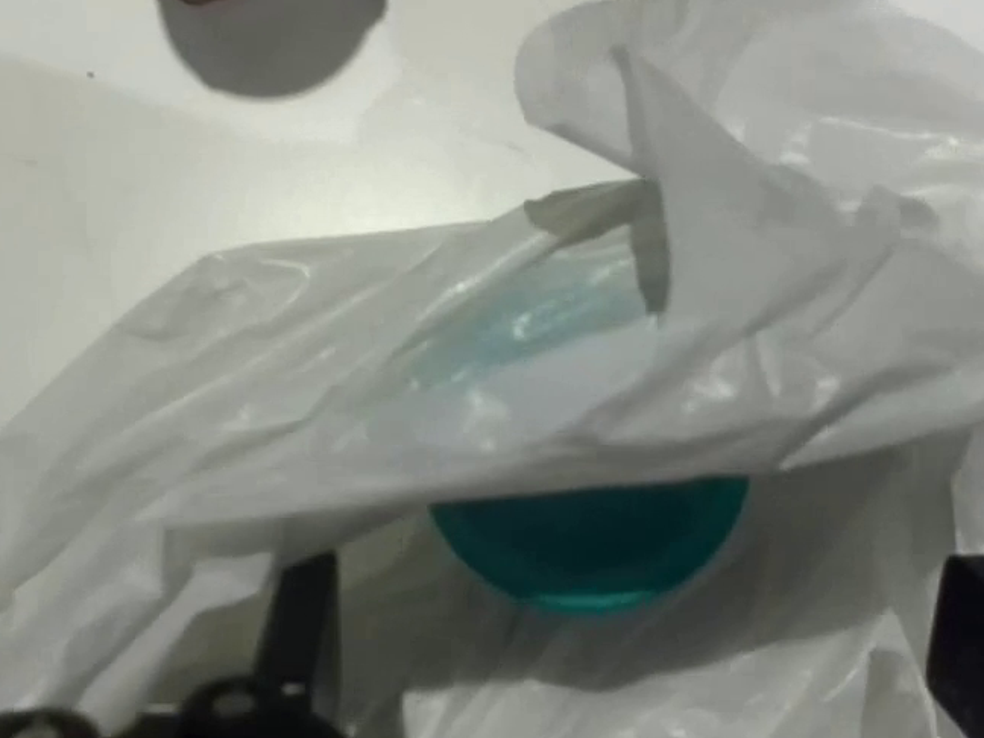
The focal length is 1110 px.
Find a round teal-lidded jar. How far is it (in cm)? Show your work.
Position in the image: (585, 551)
Edges: (467, 564), (725, 540)
Span in the image = sqrt((725 - 467)^2 + (564 - 540)^2) = 259 px
Actual span: about 3.9 cm
Distance from the camera = focal length * actual span / span in the image = 1110 * 3.9 / 259 = 16.7 cm
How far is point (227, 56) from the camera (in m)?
0.237
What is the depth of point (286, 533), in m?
0.143
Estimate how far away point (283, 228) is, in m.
0.231
